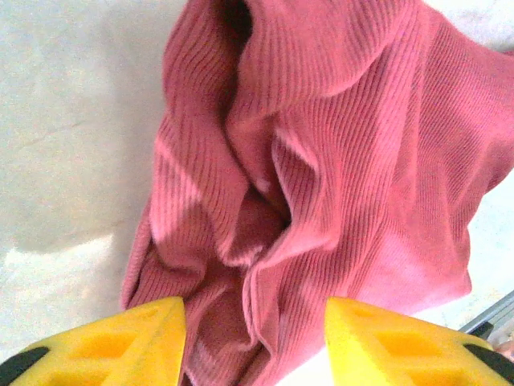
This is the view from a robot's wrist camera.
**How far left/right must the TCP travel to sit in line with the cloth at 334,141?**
Measured sideways from the fingers, the position of the cloth at 334,141 is 2.5 cm right.

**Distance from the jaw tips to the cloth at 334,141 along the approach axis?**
The forward distance from the fingertips along the gripper's axis to the cloth at 334,141 is 3.0 cm.

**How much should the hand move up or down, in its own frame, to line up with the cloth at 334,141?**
The up/down move of the end effector in its own frame that lines it up with the cloth at 334,141 is 4.3 cm up.

